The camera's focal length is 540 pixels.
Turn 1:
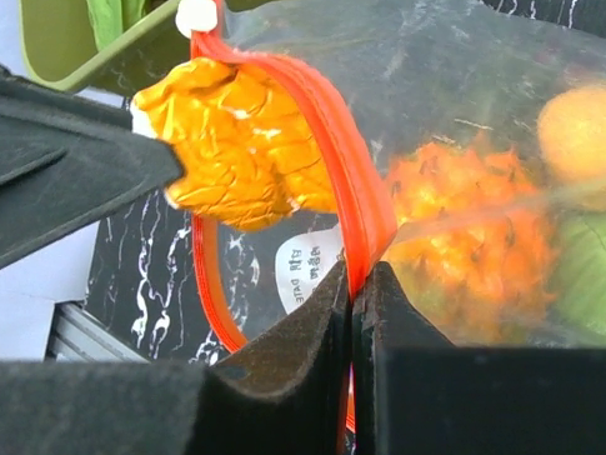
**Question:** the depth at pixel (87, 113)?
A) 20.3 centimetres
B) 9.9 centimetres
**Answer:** A) 20.3 centimetres

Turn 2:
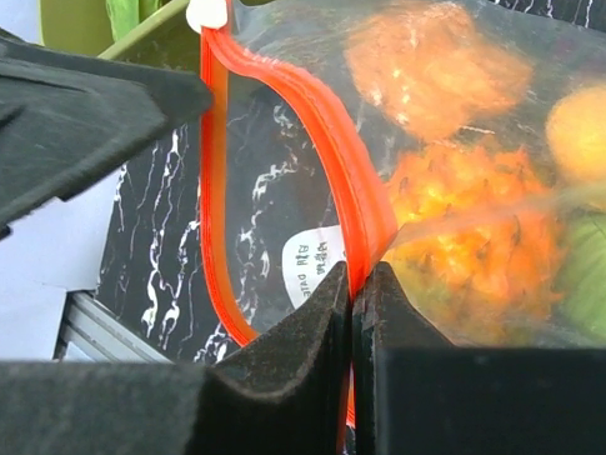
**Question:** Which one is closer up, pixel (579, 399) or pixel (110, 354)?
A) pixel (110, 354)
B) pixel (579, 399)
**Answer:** B) pixel (579, 399)

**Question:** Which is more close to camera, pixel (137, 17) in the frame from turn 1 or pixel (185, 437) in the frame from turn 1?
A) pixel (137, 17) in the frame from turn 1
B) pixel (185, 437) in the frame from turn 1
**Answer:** B) pixel (185, 437) in the frame from turn 1

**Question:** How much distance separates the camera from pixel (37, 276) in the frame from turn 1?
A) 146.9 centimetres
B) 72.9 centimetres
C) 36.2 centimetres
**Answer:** B) 72.9 centimetres

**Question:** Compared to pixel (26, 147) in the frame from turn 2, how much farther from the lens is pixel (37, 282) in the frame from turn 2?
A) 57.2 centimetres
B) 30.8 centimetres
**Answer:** A) 57.2 centimetres

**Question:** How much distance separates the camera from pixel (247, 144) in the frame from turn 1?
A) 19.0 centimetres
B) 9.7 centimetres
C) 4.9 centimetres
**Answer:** A) 19.0 centimetres

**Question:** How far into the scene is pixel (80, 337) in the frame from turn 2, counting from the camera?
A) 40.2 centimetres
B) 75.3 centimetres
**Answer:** B) 75.3 centimetres

